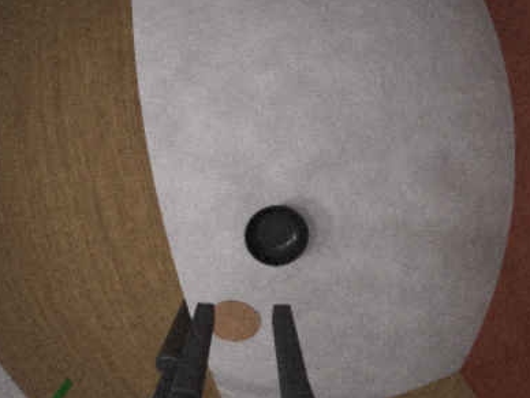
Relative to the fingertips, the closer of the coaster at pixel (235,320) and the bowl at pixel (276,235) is the bowl.
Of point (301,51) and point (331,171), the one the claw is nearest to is point (331,171).
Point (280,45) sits 37 cm from the gripper's fingertips.
